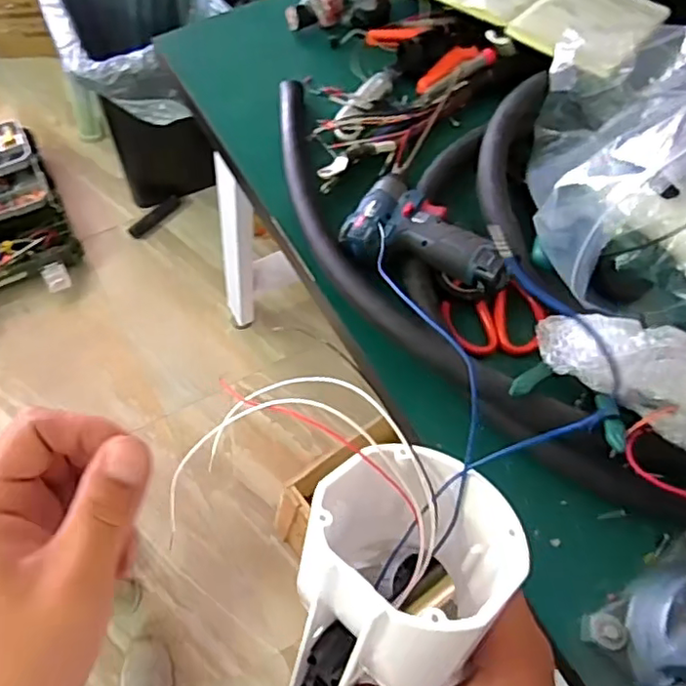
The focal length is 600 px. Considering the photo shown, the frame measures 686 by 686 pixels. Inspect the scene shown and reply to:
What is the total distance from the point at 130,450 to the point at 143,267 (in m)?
1.55

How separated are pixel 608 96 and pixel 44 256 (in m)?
1.32

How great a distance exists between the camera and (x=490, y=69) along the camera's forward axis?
86.5cm

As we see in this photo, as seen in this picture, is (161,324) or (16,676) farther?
(161,324)

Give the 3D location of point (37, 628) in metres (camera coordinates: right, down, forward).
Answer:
(-0.105, 0.098, 0.187)

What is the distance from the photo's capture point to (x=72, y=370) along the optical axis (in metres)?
1.53

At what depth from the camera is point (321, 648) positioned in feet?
0.84

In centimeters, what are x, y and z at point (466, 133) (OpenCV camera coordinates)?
(15.0, -26.9, 81.8)

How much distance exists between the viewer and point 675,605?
1.860ft

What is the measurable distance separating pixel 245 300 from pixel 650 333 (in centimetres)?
95.3

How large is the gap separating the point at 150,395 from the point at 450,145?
3.275 ft

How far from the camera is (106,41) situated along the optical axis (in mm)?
1489

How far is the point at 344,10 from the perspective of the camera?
34.85 inches

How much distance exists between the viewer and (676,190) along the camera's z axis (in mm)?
723

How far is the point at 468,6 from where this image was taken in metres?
0.85

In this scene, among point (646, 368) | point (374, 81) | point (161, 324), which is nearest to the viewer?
point (646, 368)

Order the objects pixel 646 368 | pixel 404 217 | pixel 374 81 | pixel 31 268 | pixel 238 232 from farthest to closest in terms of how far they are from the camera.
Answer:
1. pixel 31 268
2. pixel 238 232
3. pixel 374 81
4. pixel 404 217
5. pixel 646 368

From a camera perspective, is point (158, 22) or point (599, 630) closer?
point (599, 630)

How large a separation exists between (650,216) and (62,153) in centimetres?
170.6

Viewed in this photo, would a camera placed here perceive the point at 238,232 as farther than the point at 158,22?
No

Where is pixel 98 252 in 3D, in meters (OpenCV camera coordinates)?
(-0.707, -0.261, 1.626)

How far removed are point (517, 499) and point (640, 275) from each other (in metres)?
0.30

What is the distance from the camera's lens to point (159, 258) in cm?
167.9
